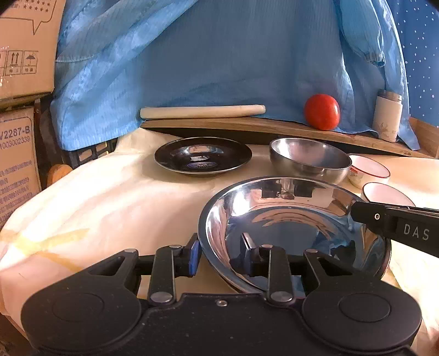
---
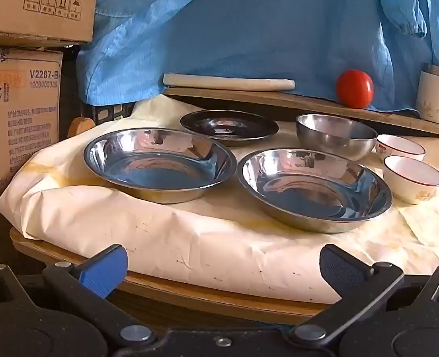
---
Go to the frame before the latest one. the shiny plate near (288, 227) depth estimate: 19.6 centimetres
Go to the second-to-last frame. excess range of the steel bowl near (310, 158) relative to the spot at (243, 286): 21.1 centimetres
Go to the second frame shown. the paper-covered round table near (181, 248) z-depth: 20.5 centimetres
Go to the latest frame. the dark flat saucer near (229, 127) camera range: 52.4 centimetres
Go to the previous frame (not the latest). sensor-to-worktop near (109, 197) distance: 23.1 centimetres
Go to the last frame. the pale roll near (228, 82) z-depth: 50.9 centimetres
